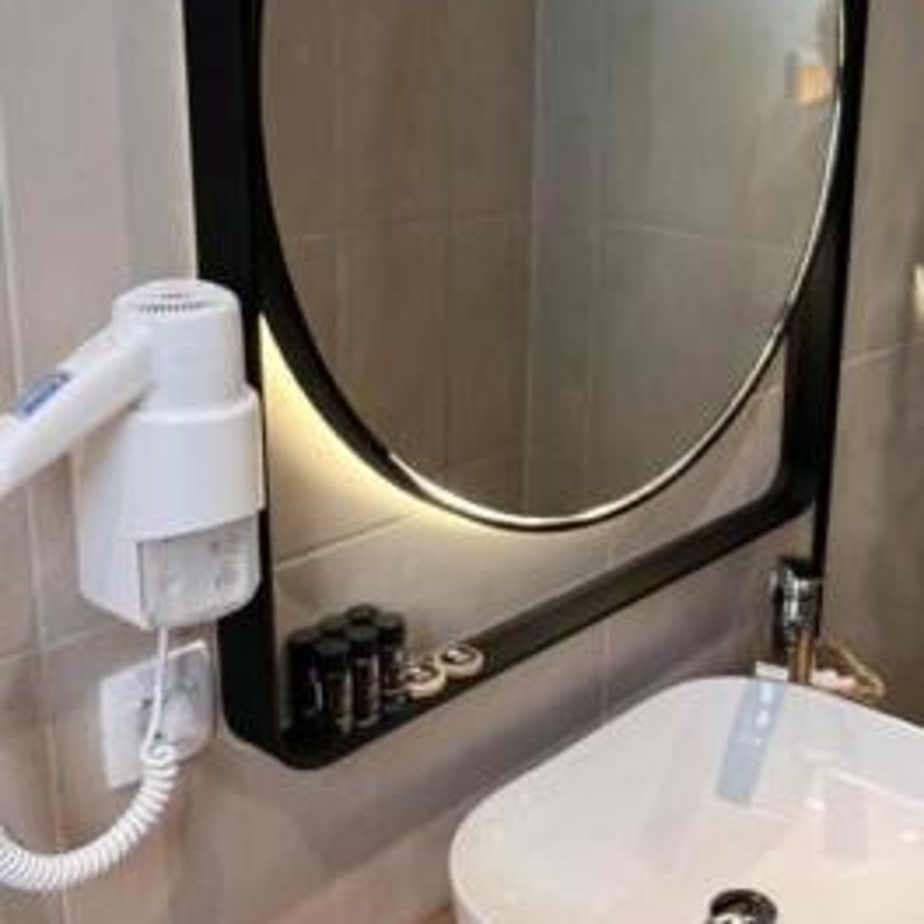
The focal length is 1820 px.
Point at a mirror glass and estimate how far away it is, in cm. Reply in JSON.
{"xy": [544, 50], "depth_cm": 120.4}
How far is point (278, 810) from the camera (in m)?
1.106
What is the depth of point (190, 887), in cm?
106.6
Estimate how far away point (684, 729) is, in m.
1.345
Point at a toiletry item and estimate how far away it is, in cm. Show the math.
Pixel: (365, 673)
Opposite edges: (362, 624), (365, 729)
Size in the image = sqrt((365 - 362)^2 + (729 - 624)^2) = 105 px
Real size: about 6.4 cm
Distance from the camera = focal length * real size / size in the image = 1820 * 6.4 / 105 = 110.9 cm
